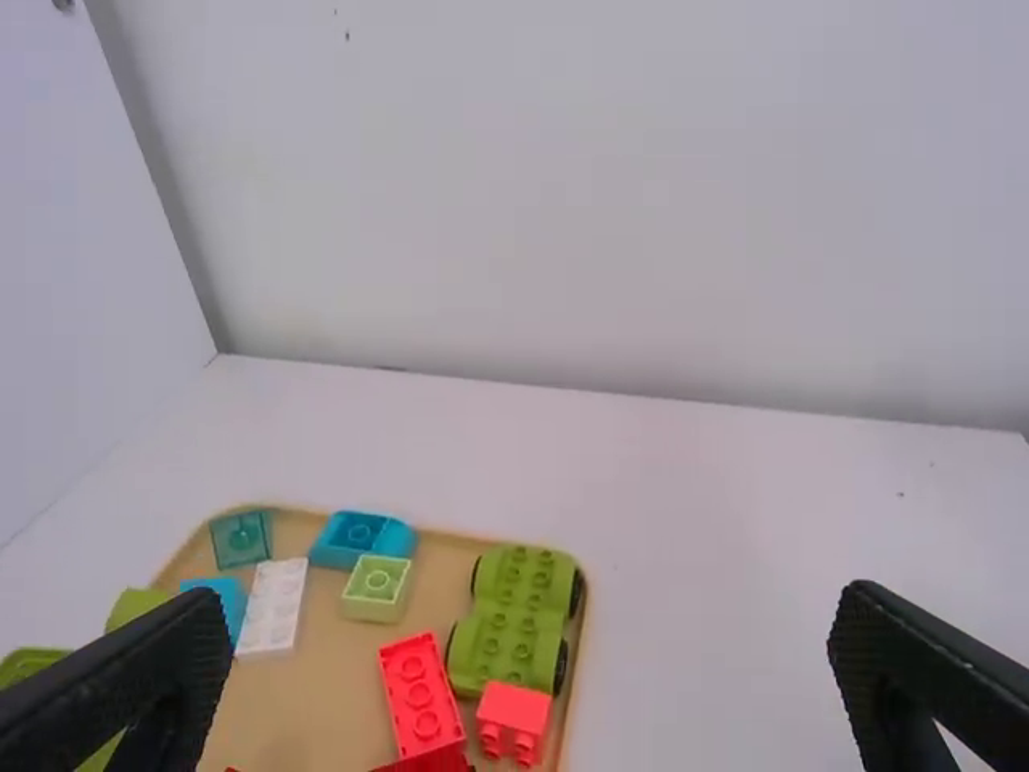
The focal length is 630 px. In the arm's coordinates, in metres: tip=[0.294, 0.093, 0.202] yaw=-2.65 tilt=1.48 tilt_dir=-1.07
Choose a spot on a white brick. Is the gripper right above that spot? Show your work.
White brick: pixel (272, 608)
Where the gripper would land: below the image
Gap right in the image: about -0.162 m
Gap up in the image: about 0.183 m
Image right, in the arm's axes = (cos(yaw), sin(yaw)) = (cos(-2.65), sin(-2.65)) = (-0.882, -0.472)
Image up, in the arm's axes = (-sin(yaw), cos(yaw)) = (0.472, -0.882)
Move = gap right * image right + gap up * image up = -0.162 * (-0.882, -0.472) + 0.183 * (0.472, -0.882) = (0.229, -0.085) m
Goal = tip + move = (0.294, 0.093) + (0.229, -0.085) = (0.523, 0.008) m
Distance to move = sqrt(0.229^2 + (-0.085)^2) = 0.244 m
Lined up (within 0.02 m)? 0.244 >= 0.02, so no
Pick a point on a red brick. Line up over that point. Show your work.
Red brick: pixel (420, 692)
Where the gripper would land: below the image
Gap right in the image: about -0.066 m
Gap up in the image: about 0.128 m
Image right, in the arm's axes = (cos(yaw), sin(yaw)) = (cos(-2.65), sin(-2.65)) = (-0.882, -0.472)
Image up, in the arm's axes = (-sin(yaw), cos(yaw)) = (0.472, -0.882)
Move = gap right * image right + gap up * image up = -0.066 * (-0.882, -0.472) + 0.128 * (0.472, -0.882) = (0.119, -0.082) m
Goal = tip + move = (0.294, 0.093) + (0.119, -0.082) = (0.413, 0.011) m
Distance to move = sqrt(0.119^2 + (-0.082)^2) = 0.145 m
Already lined up (within 0.02 m)? 0.145 >= 0.02, so no
